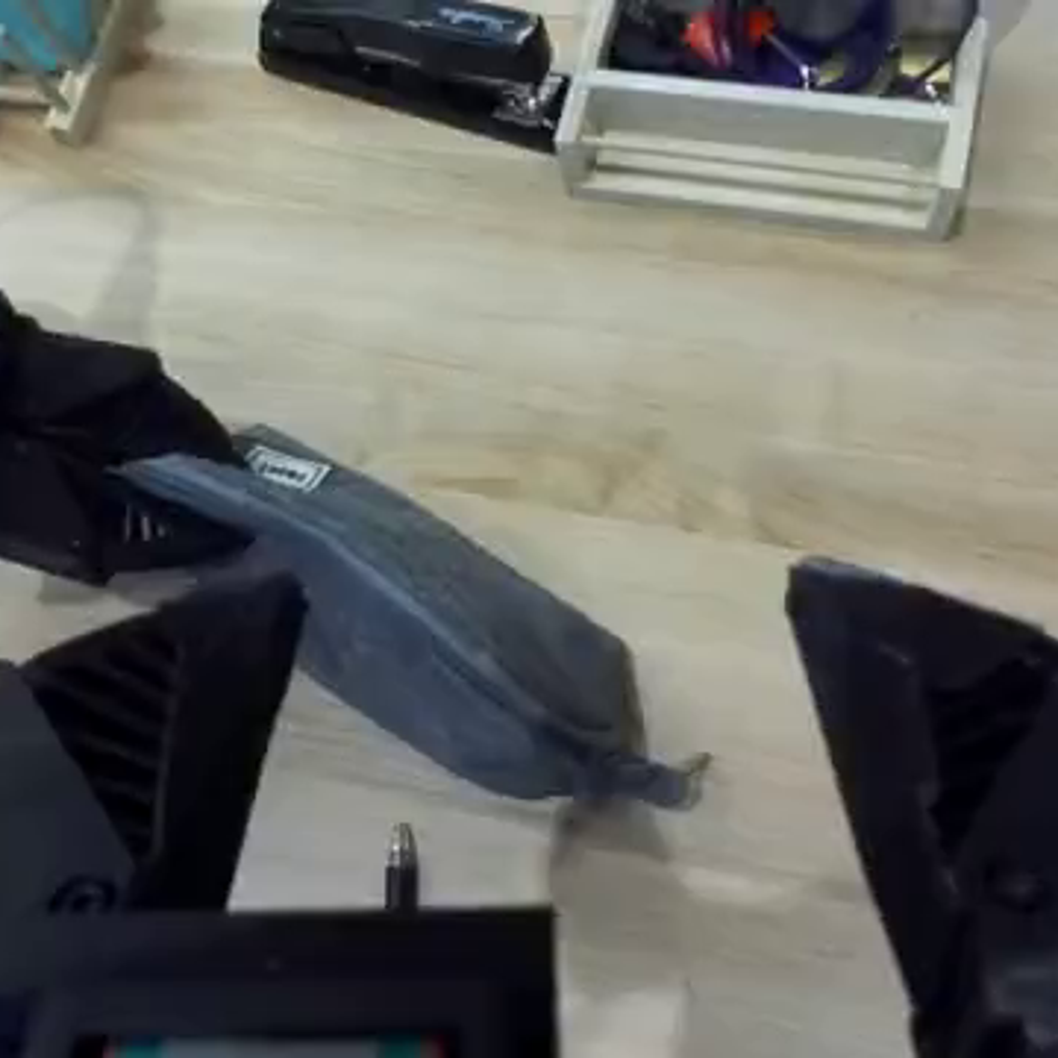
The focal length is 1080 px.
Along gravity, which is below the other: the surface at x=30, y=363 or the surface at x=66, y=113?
The surface at x=66, y=113 is lower.

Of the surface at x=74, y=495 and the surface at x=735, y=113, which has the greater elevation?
It's the surface at x=74, y=495.

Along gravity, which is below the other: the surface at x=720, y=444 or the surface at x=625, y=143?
It's the surface at x=720, y=444.

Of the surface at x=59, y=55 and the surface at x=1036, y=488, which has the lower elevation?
It's the surface at x=1036, y=488.

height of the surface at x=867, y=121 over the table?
Its height is 1.4 inches.

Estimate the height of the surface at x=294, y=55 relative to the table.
It's 0.6 inches up.

